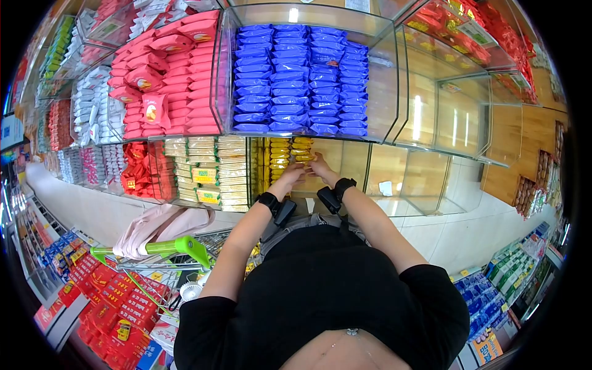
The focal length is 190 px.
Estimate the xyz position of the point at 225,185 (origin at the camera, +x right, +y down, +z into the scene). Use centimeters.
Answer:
(-17.0, 2.6, 51.3)

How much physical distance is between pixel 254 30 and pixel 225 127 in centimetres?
21.1

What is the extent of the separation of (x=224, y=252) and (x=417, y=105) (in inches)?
131.11

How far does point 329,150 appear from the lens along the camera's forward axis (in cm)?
66.5

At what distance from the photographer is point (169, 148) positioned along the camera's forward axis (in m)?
0.493

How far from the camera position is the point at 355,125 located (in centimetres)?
39.7

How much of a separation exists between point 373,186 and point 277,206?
0.446 m

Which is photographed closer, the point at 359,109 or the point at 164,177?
the point at 359,109

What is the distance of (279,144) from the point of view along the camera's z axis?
624mm

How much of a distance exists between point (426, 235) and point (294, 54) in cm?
176.5

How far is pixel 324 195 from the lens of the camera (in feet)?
1.517

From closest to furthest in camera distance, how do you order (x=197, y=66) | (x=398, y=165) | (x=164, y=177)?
(x=197, y=66)
(x=164, y=177)
(x=398, y=165)

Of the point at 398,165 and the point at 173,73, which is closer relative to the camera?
the point at 173,73

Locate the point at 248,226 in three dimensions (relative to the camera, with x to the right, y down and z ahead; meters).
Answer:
(-0.080, 0.106, 0.382)

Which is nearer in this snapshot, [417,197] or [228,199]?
[228,199]

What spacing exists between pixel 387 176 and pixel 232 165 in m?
0.588

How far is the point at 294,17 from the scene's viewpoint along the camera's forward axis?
87.26 inches

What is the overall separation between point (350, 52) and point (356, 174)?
437mm

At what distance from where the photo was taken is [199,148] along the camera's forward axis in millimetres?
488

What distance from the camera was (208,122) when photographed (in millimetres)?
331

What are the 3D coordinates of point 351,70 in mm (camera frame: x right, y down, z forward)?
(145, -237, 360)

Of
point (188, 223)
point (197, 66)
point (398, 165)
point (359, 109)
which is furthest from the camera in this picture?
point (398, 165)

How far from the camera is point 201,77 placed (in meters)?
0.300
